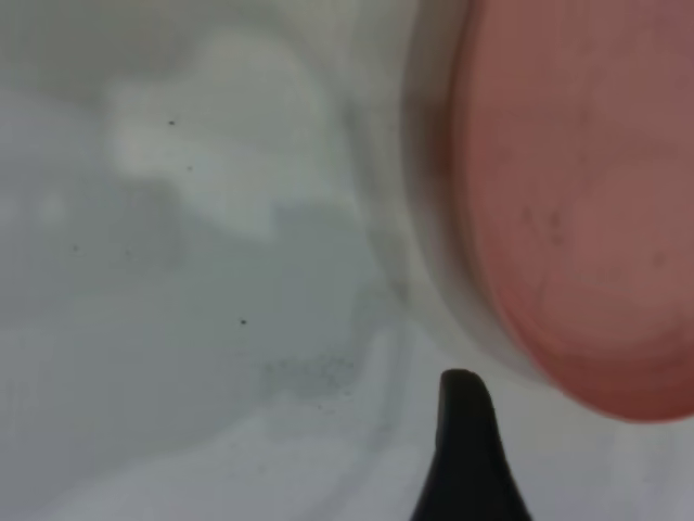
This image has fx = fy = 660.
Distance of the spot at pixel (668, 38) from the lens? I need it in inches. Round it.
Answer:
About 9 inches.
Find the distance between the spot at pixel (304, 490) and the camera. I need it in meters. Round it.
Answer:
About 0.20 meters.
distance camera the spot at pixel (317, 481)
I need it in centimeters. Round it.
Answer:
About 20 centimeters.
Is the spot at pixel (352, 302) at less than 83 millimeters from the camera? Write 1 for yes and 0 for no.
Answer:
0
